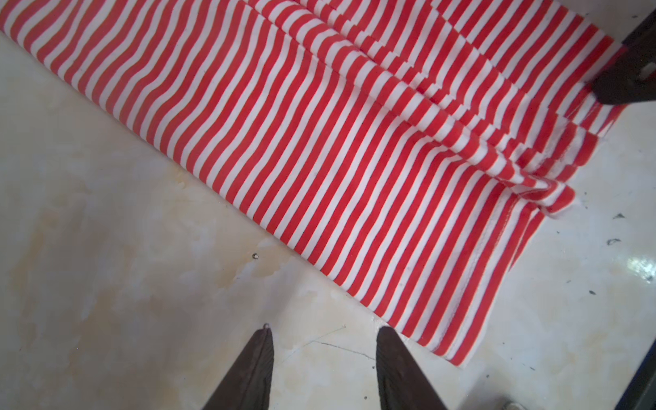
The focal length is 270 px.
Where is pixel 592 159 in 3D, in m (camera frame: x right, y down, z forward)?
(0.154, -0.025, 0.162)

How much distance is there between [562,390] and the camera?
6.68 inches

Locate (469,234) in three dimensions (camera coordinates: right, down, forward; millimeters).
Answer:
(81, 15, 159)

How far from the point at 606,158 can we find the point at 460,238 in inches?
3.83

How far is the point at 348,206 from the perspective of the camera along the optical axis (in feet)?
0.513

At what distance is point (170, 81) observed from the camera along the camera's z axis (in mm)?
154

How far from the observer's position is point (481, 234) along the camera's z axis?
0.159 meters

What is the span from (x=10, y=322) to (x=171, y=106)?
0.154 meters

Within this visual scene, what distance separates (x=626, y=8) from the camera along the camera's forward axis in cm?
16.0

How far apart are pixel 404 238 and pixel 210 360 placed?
0.438 feet

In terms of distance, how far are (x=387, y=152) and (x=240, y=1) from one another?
0.117 m

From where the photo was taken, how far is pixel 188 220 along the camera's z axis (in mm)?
159

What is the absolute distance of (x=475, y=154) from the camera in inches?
5.77

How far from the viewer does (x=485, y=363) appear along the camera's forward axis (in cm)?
16.7

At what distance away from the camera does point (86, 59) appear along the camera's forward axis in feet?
0.497

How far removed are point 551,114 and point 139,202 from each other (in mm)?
243

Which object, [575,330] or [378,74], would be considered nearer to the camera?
[378,74]

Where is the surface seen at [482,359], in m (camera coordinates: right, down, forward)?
(0.091, 0.086, 0.167)

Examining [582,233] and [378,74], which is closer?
[378,74]

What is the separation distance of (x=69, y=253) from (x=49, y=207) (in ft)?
0.092
